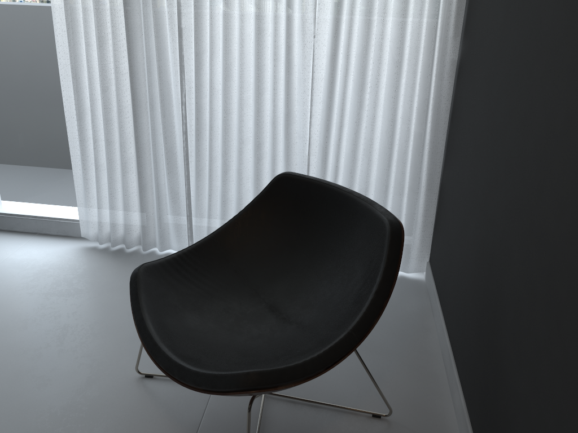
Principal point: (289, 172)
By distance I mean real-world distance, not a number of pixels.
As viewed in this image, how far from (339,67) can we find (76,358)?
1619mm

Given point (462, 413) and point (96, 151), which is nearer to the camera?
point (462, 413)

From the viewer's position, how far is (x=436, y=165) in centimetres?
232

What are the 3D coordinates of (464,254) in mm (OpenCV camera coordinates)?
(634, 298, 1796)

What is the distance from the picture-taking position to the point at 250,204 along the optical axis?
76.6 inches

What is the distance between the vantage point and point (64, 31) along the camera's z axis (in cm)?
235

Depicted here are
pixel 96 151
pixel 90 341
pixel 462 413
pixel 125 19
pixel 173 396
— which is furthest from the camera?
pixel 96 151

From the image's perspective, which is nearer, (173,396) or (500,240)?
(500,240)

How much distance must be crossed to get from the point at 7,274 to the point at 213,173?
1115 millimetres

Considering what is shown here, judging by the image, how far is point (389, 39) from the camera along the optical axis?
86.3 inches

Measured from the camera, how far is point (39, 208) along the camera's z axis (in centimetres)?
284

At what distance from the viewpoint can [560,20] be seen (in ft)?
3.65

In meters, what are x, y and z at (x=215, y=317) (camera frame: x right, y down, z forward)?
(-0.25, 0.50, 1.71)

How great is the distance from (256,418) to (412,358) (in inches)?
26.5

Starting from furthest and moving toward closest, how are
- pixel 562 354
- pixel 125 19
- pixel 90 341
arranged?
pixel 125 19 → pixel 90 341 → pixel 562 354

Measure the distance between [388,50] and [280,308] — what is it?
121 cm

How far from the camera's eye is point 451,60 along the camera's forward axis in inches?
84.6

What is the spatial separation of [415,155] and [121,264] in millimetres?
1563

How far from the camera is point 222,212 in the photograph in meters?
2.52

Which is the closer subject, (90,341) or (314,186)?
(314,186)

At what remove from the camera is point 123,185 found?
2.55 metres

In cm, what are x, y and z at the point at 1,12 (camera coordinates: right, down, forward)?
(-142, -79, 247)

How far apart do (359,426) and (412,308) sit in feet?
2.43
